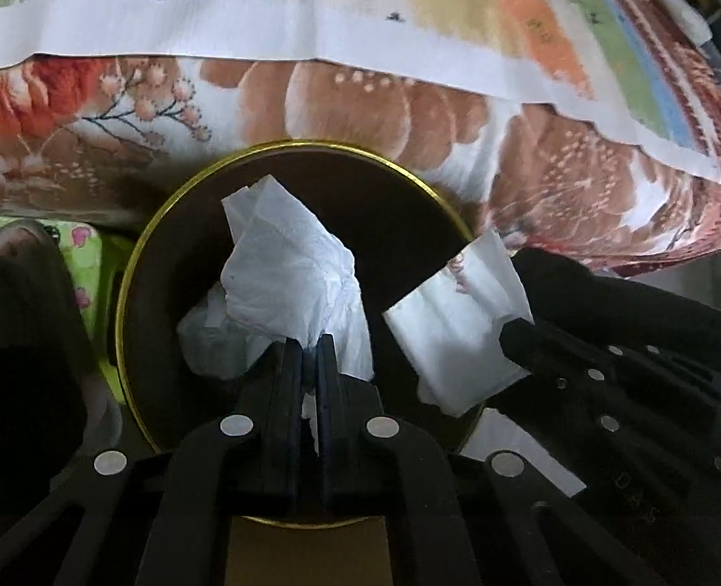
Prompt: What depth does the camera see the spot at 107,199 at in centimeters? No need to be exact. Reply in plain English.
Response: By my estimate, the spot at 107,199 is 26 centimeters from the camera.

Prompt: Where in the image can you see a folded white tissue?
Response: 458,317

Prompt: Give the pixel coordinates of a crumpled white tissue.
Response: 289,271

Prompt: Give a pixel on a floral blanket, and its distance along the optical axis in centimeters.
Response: 39,115, 16 centimeters

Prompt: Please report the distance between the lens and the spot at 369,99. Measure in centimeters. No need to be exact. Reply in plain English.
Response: In this image, the depth of the spot at 369,99 is roughly 22 centimeters.

